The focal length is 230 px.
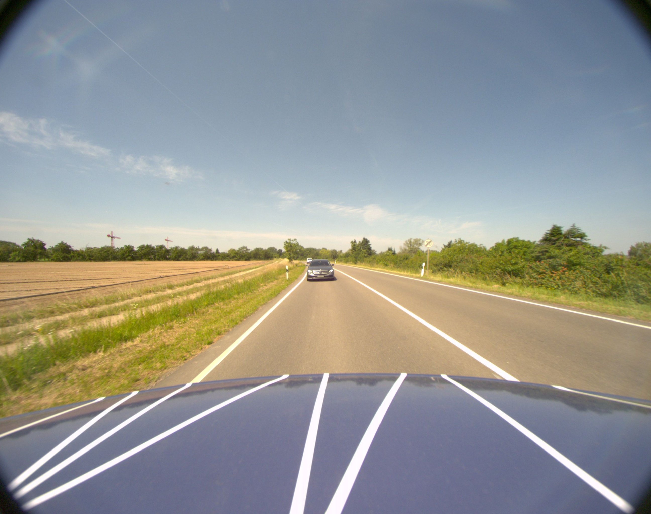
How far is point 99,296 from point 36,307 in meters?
2.25

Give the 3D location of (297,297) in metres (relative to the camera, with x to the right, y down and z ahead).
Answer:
(-1.26, 1.62, 9.79)

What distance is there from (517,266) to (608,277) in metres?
3.45

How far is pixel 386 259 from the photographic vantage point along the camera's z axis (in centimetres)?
3827

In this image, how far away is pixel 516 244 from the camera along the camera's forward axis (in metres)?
53.6

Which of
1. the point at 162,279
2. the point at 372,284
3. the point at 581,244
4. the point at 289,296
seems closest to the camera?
the point at 289,296

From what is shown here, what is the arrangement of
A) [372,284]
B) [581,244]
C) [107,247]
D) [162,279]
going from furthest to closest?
1. [107,247]
2. [581,244]
3. [162,279]
4. [372,284]

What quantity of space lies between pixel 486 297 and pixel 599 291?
3.86 m

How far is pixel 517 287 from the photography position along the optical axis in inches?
425

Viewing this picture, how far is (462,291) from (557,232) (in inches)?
2008

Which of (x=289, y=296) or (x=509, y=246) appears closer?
(x=289, y=296)

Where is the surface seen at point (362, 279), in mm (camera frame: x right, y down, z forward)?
(2564, 1457, 16608)

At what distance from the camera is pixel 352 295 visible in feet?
32.3

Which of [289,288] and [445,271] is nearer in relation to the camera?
[289,288]

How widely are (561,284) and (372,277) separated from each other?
407 inches

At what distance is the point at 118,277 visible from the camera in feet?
67.0

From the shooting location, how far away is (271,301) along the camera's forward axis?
910cm

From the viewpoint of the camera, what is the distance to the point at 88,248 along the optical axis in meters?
74.2

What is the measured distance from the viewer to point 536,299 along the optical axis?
8.34 metres

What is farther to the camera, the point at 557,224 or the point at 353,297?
the point at 557,224

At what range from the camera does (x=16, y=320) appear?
20.5 feet

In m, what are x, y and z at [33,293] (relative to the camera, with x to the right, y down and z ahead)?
(-15.48, 1.76, 12.06)

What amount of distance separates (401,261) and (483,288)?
1688cm
